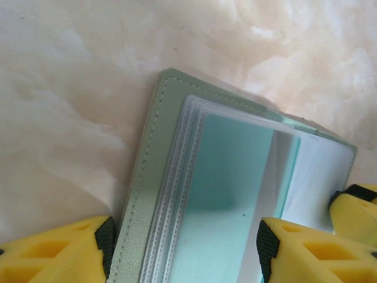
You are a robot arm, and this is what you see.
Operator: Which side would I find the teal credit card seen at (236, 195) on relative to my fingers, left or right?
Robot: right
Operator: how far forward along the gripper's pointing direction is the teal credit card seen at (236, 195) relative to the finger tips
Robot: 19 millimetres
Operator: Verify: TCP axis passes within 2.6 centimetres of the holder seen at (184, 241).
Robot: yes
